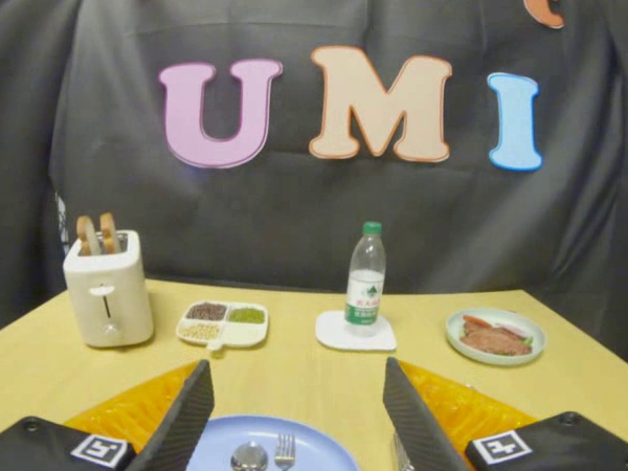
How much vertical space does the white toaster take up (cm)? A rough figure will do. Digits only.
18

